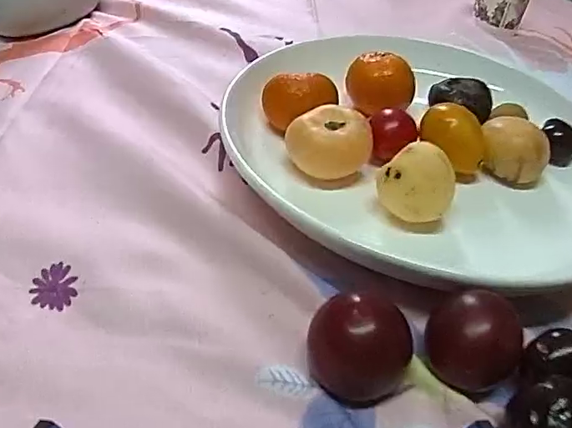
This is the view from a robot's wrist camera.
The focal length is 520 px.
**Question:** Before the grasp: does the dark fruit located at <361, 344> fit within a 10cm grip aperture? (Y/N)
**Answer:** Y

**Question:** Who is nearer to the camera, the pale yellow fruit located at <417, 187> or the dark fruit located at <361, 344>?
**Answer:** The dark fruit is closer to the camera.

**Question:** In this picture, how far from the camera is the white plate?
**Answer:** Somewhere near 25.1cm.

